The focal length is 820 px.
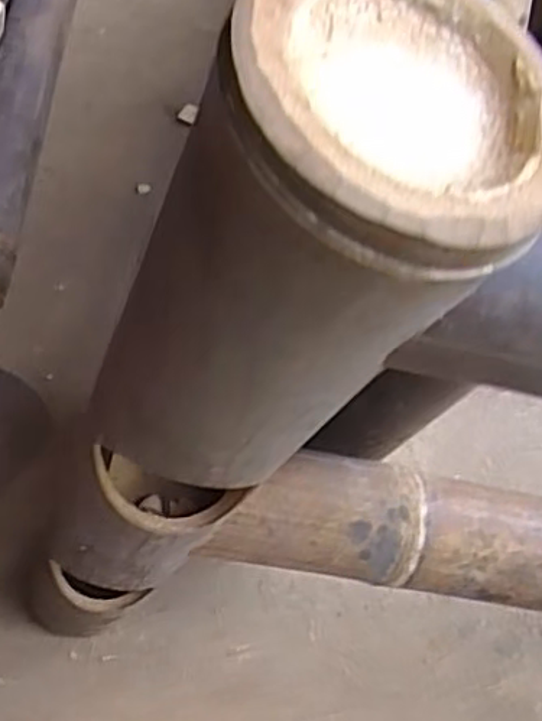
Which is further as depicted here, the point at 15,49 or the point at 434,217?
the point at 15,49

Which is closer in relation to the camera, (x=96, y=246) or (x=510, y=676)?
(x=510, y=676)

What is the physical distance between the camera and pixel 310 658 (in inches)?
22.11

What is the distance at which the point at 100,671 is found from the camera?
56.6 centimetres

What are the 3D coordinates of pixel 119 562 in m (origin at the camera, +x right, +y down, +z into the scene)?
(-0.069, 0.091, 0.378)

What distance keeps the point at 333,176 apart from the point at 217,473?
0.463ft

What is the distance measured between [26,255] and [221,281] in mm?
549

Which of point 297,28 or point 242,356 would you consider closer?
point 297,28

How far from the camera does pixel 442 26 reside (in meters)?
0.174

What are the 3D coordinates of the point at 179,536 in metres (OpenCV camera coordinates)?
(-0.037, 0.071, 0.336)

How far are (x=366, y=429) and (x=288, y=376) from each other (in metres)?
0.207

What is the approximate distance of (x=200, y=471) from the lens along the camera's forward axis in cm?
26.4

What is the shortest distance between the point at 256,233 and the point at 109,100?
66.9 cm

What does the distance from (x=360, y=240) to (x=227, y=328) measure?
5.5 centimetres

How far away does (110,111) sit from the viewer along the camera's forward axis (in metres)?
0.772

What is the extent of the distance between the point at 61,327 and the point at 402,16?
20.73 inches

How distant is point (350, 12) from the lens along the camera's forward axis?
16.7 centimetres

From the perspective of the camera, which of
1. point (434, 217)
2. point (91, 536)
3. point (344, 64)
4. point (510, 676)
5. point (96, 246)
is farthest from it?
point (96, 246)

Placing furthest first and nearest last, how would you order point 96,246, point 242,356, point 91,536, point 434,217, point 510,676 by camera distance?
point 96,246
point 510,676
point 91,536
point 242,356
point 434,217

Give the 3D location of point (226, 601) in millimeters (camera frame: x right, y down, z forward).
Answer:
(-31, 166, 578)

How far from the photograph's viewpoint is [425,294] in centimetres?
16.4

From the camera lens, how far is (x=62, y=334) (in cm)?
65.7

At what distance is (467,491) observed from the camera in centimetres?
40.5
